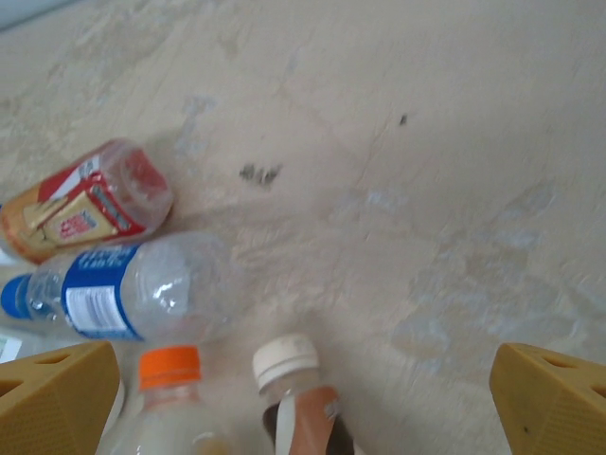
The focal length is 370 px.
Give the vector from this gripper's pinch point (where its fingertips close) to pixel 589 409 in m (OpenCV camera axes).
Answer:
(0.049, -0.002, -0.030)

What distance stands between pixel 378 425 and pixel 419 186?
129 mm

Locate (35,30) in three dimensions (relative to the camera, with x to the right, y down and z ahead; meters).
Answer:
(-0.310, -0.227, 0.433)

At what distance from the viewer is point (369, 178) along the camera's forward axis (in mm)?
228

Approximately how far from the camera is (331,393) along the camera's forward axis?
0.170m

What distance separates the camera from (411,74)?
0.801ft

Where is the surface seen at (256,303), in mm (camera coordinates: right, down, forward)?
(-27, 47, 224)

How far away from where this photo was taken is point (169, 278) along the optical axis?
0.186 metres

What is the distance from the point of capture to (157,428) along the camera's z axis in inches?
6.73

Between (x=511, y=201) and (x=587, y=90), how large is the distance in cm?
7.7

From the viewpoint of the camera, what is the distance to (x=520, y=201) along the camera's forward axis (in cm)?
19.5

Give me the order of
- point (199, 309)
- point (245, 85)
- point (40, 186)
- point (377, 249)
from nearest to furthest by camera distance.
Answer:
point (199, 309)
point (377, 249)
point (40, 186)
point (245, 85)

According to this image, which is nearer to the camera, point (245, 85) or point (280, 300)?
point (280, 300)

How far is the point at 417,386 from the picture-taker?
7.14 inches

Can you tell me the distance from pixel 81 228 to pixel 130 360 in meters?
0.089

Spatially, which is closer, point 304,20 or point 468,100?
point 468,100

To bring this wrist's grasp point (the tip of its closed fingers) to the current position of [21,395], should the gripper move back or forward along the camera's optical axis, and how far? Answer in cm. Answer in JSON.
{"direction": "back", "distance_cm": 2.8}

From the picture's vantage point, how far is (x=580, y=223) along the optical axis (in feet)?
0.599

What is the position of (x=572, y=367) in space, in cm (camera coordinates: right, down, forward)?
(5.6, 2.9, 7.6)

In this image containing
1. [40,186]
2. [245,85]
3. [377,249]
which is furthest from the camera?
[245,85]

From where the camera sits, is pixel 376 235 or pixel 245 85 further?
pixel 245 85

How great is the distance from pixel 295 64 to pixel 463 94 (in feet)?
0.405

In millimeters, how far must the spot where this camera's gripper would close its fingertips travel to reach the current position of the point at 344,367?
112

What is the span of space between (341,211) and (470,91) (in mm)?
108

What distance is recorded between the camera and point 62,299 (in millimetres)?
198

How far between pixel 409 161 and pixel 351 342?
0.110 m

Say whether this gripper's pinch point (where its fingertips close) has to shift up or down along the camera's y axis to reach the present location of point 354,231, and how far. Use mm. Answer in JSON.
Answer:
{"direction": "up", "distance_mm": 30}
